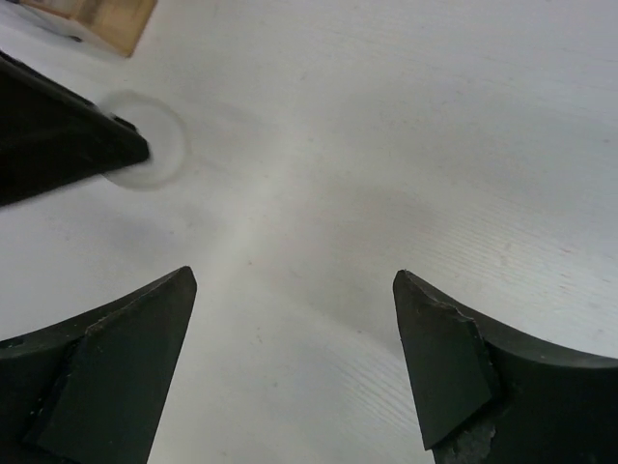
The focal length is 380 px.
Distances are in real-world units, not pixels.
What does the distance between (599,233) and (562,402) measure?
0.670 ft

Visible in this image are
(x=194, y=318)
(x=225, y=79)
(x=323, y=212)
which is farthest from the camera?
(x=225, y=79)

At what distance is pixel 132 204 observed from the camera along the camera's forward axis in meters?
0.342

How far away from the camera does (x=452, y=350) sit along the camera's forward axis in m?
0.094

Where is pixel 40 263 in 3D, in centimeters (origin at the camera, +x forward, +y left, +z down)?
(37.5, 27.0, 2.5)

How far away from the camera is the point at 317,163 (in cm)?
28.1

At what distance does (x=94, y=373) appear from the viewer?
0.266 ft

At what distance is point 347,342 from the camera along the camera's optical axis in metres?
0.253

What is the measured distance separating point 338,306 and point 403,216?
75 millimetres

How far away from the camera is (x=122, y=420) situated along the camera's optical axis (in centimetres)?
9.4

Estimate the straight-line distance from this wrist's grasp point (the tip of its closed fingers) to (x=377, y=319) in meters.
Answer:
0.118

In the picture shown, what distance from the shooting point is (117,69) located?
1.237 ft

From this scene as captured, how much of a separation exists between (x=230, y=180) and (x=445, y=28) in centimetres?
19.3

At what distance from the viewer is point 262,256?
0.286 metres

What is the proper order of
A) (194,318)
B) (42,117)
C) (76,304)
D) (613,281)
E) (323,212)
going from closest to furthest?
(42,117) → (613,281) → (323,212) → (194,318) → (76,304)

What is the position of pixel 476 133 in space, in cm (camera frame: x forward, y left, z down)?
(24.4, -10.8, -6.7)

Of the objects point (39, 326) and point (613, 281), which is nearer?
point (613, 281)

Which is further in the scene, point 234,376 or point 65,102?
point 234,376

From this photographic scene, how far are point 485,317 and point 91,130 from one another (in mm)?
178

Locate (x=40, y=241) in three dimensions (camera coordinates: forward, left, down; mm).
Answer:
(380, 274, 3)

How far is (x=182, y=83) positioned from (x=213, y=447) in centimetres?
30.5

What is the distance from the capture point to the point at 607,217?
211mm

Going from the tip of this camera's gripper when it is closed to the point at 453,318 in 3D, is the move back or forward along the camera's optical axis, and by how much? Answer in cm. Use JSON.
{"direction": "back", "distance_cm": 5.4}

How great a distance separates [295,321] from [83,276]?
0.718 feet

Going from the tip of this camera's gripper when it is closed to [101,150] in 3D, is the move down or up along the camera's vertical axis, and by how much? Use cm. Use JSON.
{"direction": "up", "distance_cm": 5.8}

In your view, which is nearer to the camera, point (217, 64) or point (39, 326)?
point (217, 64)

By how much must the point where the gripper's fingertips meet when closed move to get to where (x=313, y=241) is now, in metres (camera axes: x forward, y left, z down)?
(0.124, -0.009, -0.014)
